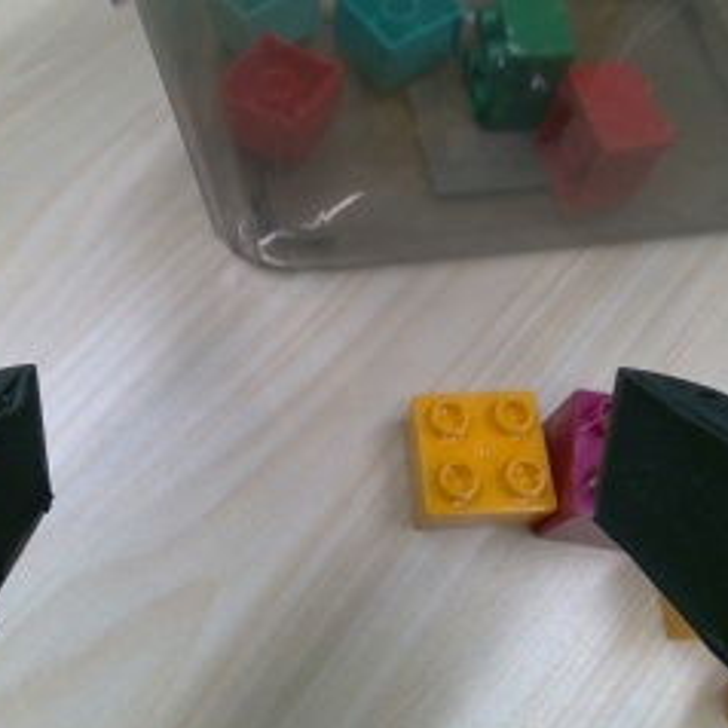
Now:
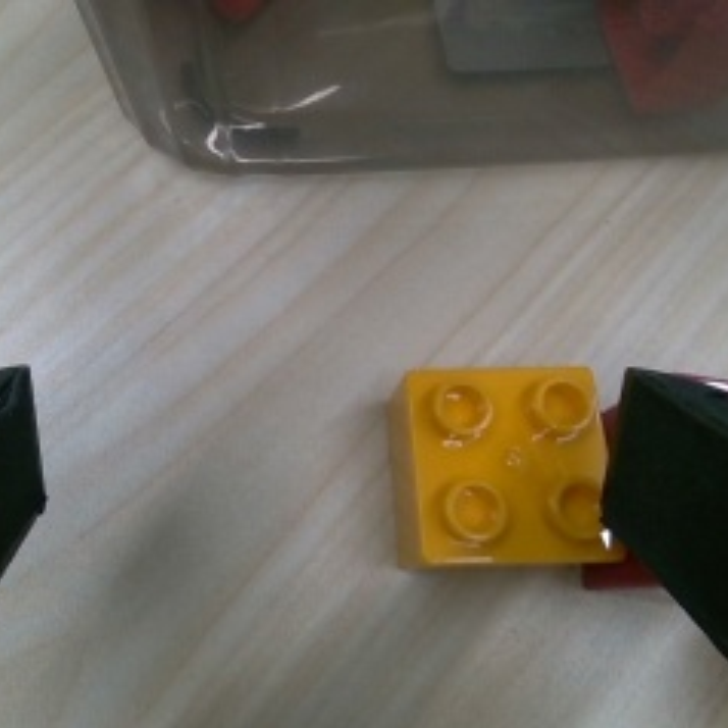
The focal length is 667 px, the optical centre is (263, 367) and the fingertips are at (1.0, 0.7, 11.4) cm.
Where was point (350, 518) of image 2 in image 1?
[383, 498]
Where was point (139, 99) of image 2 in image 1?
[226, 218]
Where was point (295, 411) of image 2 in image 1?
[343, 429]
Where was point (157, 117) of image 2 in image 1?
[237, 231]
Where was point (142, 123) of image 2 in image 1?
[227, 236]
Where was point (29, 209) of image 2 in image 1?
[152, 301]
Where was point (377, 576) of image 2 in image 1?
[403, 534]
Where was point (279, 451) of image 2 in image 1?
[334, 455]
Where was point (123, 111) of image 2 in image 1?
[214, 228]
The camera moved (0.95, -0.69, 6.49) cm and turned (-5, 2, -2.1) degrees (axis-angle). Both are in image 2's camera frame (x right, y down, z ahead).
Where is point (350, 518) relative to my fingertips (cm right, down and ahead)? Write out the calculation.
Match in image 1: (383, 498)
Lens distortion: small
Without the rotation = (383, 498) rotated by (5, -2, 2.1) degrees = (354, 442)
Parallax in y = 442 - 518 = -76 px
Pixels from centre = 442 - 367 = 75 px
Depth = (focal length * move down - pixels from centre * move ahead) / parallax = (667 * (-0.69) - 75 * 6.49) / (-76) = (-460.23 - 486.75) / (-76) = -946.98 / (-76) = 12.5 cm
Right of the camera = (x - centre x) * depth / focal length = (350 - 263) * 12.5 / 667 = 1.6 cm
Down from the camera = (y - centre y) * depth / focal length = (518 - 367) * 12.5 / 667 = 2.8 cm
Offset = (right, down, depth) - fingertips = (1.6, 2.8, 12.5) - (1.0, 0.7, 11.4) = (0.6, 2.1, 1.1) cm
Between the fingers? no
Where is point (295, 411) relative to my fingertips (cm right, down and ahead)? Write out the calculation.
Match in image 1: (343, 429)
Lens distortion: small
Without the rotation = (343, 429) rotated by (5, -2, 2.1) degrees = (318, 373)
Parallax in y = 373 - 411 = -38 px
Pixels from centre = 373 - 367 = 6 px
Depth = (focal length * move down - pixels from centre * move ahead) / parallax = (667 * (-0.69) - 6 * 6.49) / (-38) = (-460.23 - 38.94) / (-38) = -499.17 / (-38) = 13.1 cm
Right of the camera = (x - centre x) * depth / focal length = (295 - 263) * 13.1 / 667 = 0.6 cm
Down from the camera = (y - centre y) * depth / focal length = (411 - 367) * 13.1 / 667 = 0.9 cm
Offset = (right, down, depth) - fingertips = (0.6, 0.9, 13.1) - (1.0, 0.7, 11.4) = (-0.4, 0.2, 1.7) cm
Between the fingers? no
